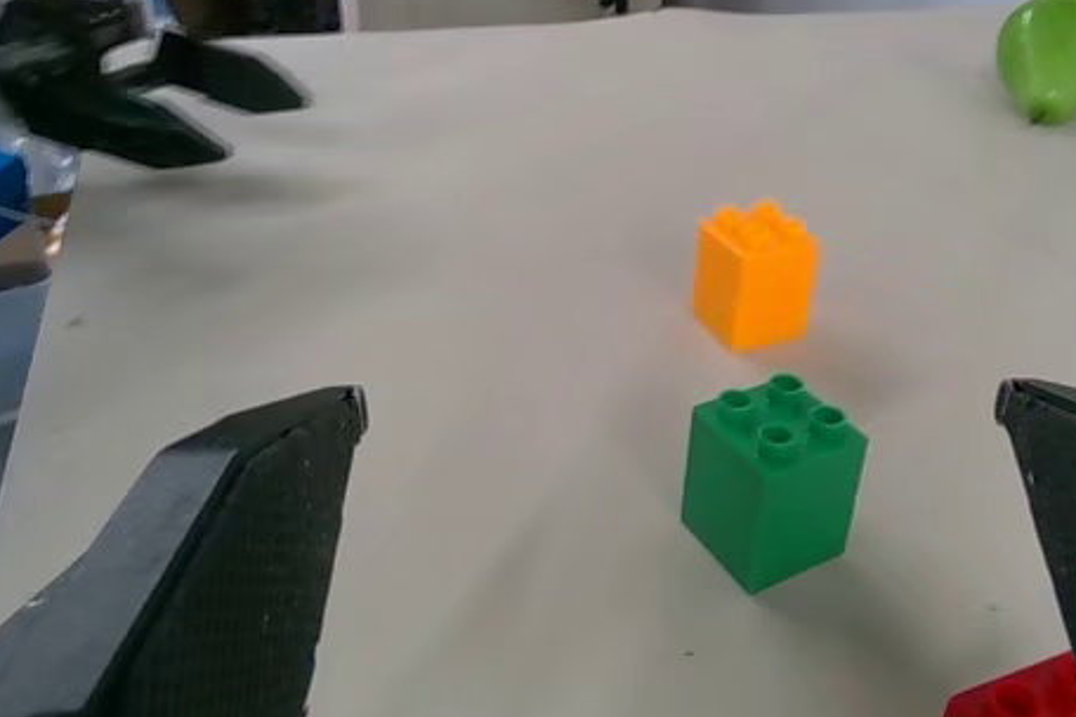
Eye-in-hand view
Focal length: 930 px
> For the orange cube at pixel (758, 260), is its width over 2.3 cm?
yes
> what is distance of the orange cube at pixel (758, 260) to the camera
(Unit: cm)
roughly 31.3 cm
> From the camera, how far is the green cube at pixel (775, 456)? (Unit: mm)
roughly 219 mm
